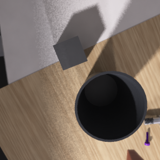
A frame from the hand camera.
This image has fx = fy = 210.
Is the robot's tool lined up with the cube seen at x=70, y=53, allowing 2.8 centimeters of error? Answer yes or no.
Yes
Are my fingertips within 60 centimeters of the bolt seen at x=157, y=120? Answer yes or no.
Yes
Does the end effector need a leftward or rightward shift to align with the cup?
Right
